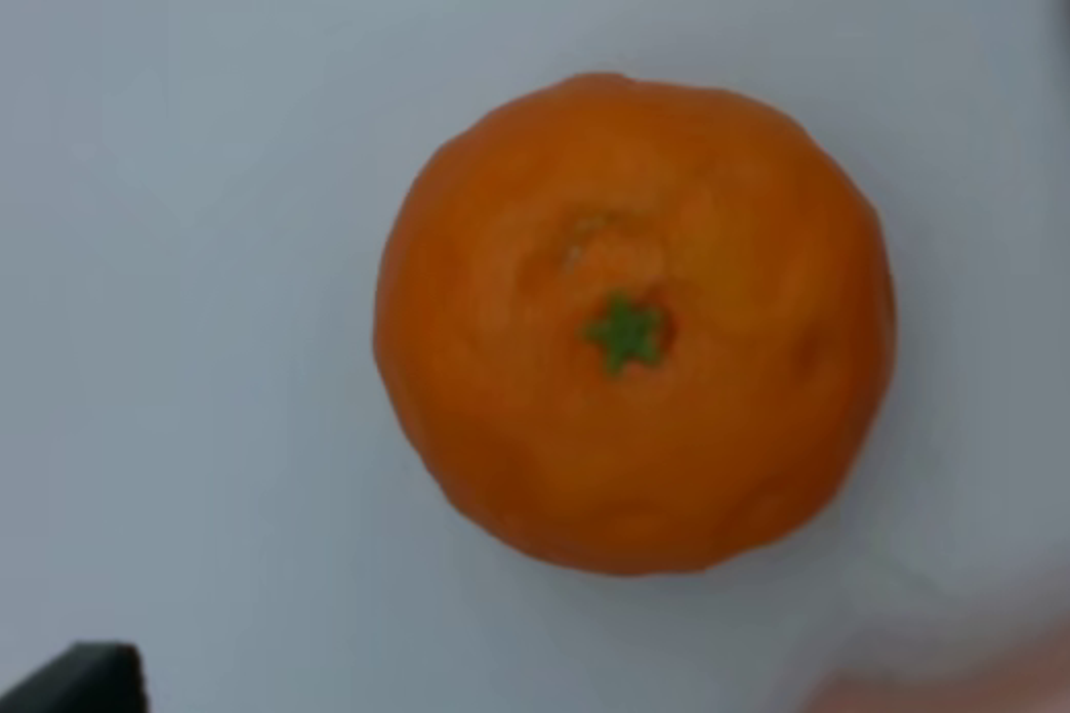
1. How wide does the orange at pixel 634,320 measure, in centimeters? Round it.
7 centimeters
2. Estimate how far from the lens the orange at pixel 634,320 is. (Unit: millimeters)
145 millimeters
